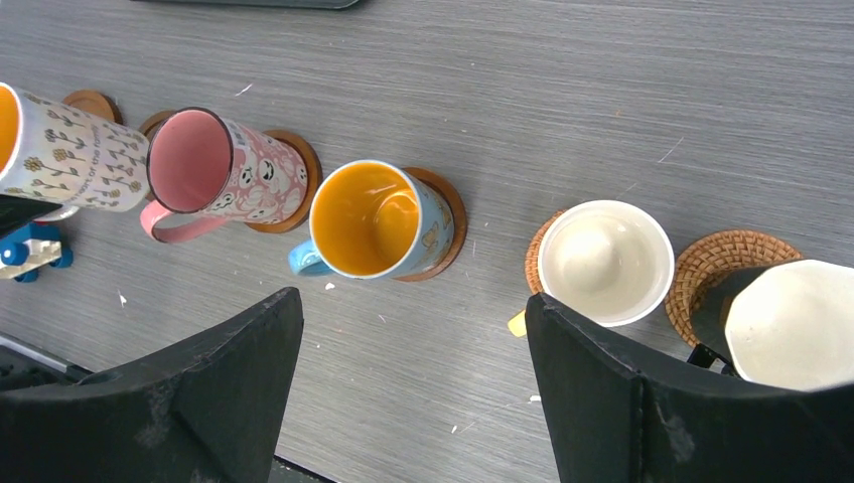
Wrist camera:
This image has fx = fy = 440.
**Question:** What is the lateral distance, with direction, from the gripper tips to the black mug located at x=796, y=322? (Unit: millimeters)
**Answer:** 228 millimeters to the right.

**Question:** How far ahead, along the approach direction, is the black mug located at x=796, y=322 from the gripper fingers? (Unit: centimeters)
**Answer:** 4.8 centimeters.

